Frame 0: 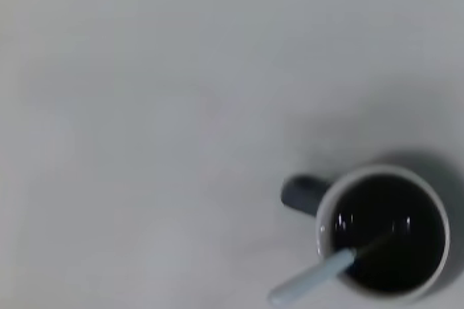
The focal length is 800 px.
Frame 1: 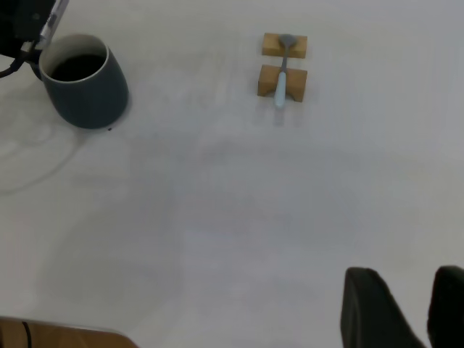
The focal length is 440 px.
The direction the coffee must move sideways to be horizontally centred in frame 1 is right.
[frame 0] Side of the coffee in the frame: right.
